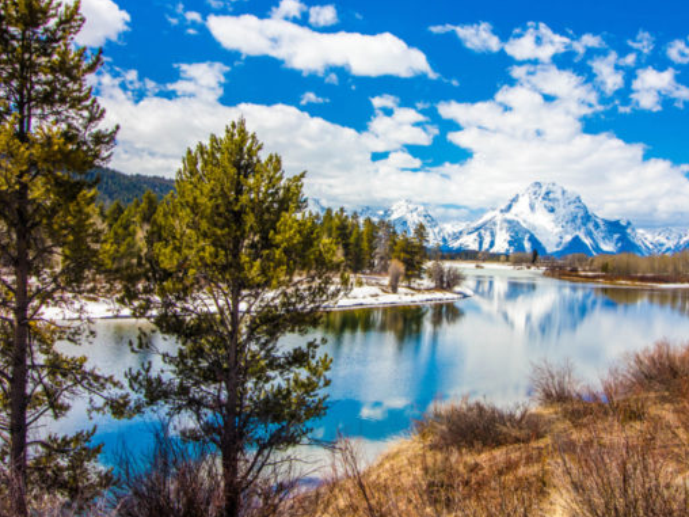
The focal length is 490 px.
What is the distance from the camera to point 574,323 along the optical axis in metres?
43.6

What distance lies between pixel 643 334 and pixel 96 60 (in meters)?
39.3

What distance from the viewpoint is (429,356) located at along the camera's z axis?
28.7 meters

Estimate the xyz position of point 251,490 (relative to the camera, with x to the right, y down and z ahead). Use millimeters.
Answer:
(-1422, 3647, 7848)

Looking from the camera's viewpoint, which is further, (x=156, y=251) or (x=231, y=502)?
(x=156, y=251)

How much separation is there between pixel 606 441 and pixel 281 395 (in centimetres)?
775

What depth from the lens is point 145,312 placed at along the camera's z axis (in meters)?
11.7

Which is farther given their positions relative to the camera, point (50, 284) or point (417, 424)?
point (417, 424)

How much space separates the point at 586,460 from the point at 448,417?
9807 millimetres

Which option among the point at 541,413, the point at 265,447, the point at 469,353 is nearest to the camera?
the point at 265,447

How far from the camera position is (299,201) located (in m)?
12.5

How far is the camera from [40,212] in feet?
34.9

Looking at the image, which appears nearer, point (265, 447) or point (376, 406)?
point (265, 447)

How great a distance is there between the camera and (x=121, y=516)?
7.00 metres

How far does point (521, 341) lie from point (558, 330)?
25.0 feet

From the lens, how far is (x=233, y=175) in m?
11.4

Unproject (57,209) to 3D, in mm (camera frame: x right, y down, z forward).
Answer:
(-5916, -1017, 10707)

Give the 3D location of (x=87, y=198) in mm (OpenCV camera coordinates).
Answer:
(-5485, -1286, 11025)

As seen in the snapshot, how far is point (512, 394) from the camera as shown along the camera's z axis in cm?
1999

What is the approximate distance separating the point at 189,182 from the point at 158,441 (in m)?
6.09

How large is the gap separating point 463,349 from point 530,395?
12.4 m

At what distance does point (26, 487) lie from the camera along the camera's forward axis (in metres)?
9.07

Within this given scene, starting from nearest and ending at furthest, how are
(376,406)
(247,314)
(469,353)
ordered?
(247,314), (376,406), (469,353)
